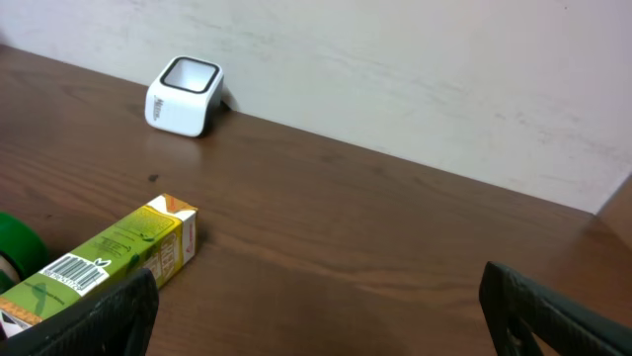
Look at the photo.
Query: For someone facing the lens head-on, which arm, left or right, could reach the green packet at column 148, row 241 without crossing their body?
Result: Right.
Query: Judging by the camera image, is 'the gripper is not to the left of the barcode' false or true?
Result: True.
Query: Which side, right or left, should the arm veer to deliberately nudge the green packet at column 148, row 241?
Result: Left.
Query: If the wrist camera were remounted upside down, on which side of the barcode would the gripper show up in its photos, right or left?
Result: Left.
